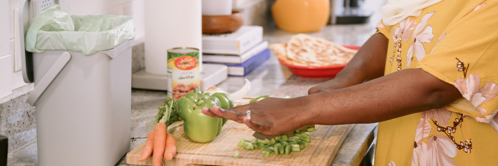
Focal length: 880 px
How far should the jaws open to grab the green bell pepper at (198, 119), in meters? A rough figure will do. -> 0.1m
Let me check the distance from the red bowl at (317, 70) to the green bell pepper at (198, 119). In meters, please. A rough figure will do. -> 0.7m
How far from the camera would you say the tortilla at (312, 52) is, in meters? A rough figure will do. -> 2.5m
